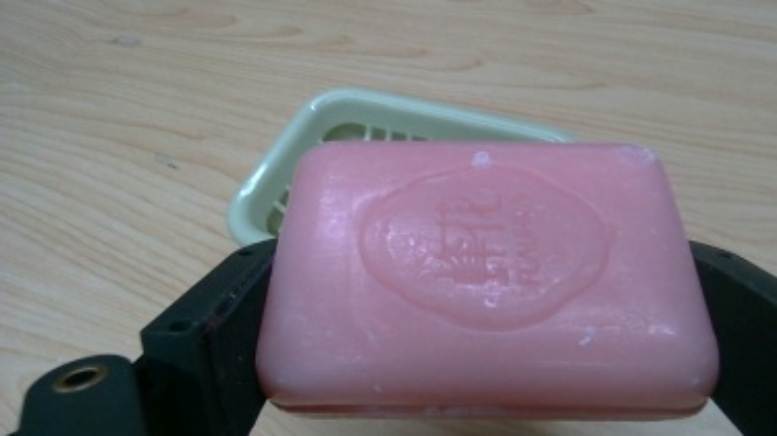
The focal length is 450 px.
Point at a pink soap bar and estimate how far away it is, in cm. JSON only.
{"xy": [485, 287], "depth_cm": 7.6}
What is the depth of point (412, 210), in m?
0.08
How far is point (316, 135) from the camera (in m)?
0.18
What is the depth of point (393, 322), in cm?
7.4
